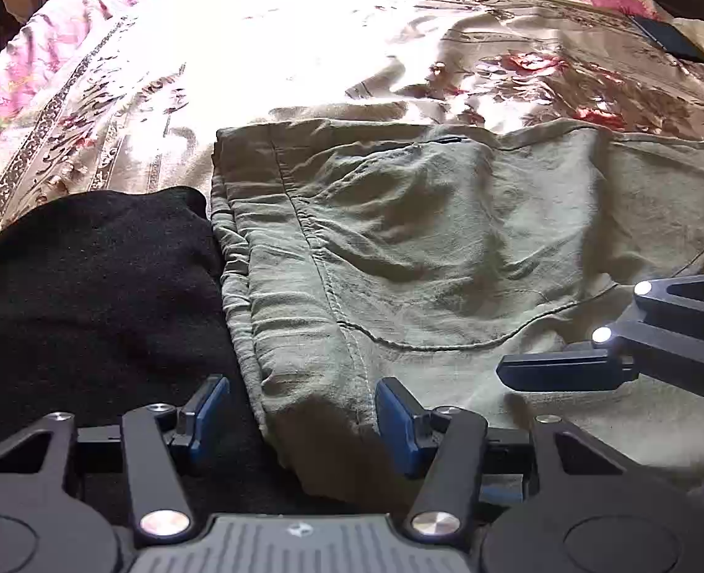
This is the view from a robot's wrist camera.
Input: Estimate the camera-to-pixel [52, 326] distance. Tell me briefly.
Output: 18 centimeters from the camera.
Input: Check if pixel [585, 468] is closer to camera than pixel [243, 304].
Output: Yes.
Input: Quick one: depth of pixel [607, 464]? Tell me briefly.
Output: Roughly 7 centimeters.
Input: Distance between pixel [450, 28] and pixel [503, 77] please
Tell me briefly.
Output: It comes to 17 centimeters.
